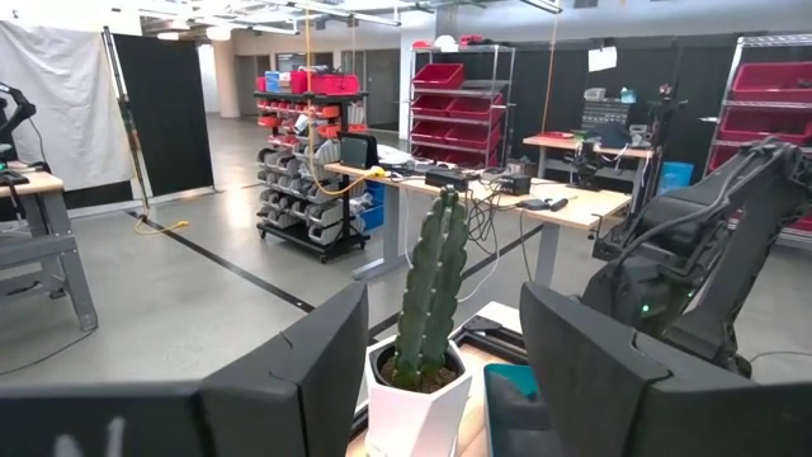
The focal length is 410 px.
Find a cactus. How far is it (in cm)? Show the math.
Position in the image: (438, 255)
Edge pixels: (407, 284), (455, 293)
Size in pixels = sqrt((455 - 407)^2 + (293 - 284)^2) = 49 px
Physical size: about 5.7 cm
Distance from the camera = focal length * physical size / size in pixels = 410 * 5.7 / 49 = 47.7 cm
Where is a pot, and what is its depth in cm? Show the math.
Position in the image: (415, 418)
Edge pixels: (368, 396), (467, 396)
Size in pixels = 467 - 368 = 99 px
Physical size: about 12.3 cm
Distance from the camera = focal length * physical size / size in pixels = 410 * 12.3 / 99 = 50.9 cm
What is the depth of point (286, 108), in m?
3.309
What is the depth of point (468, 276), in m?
3.049
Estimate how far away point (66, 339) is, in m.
2.277
